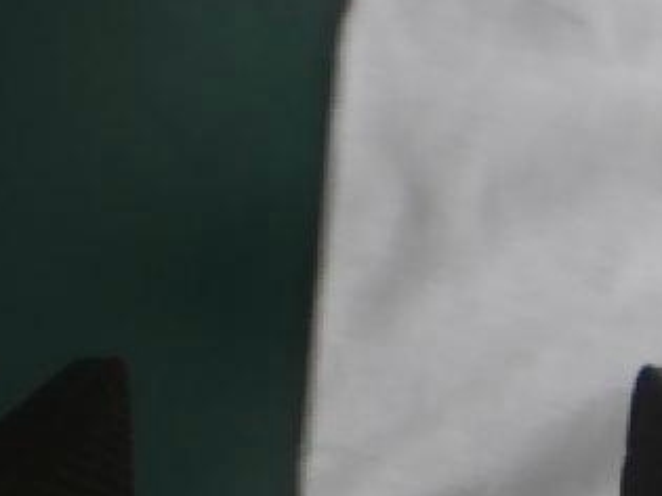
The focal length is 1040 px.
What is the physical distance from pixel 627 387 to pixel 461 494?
0.036m

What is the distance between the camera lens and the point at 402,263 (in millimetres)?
186

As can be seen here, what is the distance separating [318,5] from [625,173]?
6.2 cm

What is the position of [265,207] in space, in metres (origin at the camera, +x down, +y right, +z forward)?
(-0.007, -0.012, 0.189)

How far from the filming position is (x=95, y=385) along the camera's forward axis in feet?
0.364

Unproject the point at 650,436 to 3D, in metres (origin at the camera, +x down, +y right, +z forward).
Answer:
(0.020, 0.034, 0.112)

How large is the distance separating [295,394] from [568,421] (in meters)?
0.050

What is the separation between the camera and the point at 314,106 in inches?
7.28

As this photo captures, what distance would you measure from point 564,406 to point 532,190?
0.040 metres

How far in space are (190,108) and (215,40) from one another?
0.042 ft

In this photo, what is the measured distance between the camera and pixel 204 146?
0.614 feet

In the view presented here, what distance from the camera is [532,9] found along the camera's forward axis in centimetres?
17.7

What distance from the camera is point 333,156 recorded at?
0.607ft

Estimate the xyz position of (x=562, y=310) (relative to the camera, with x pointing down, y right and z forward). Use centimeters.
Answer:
(1.1, 4.2, 18.7)

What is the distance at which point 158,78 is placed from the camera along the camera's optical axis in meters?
0.185

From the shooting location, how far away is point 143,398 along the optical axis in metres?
0.197

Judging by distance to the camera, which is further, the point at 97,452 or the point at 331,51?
the point at 331,51

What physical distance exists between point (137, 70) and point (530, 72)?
2.75 inches

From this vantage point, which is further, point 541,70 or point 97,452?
point 541,70

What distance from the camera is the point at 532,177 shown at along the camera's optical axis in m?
0.182

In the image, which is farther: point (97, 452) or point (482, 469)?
point (482, 469)
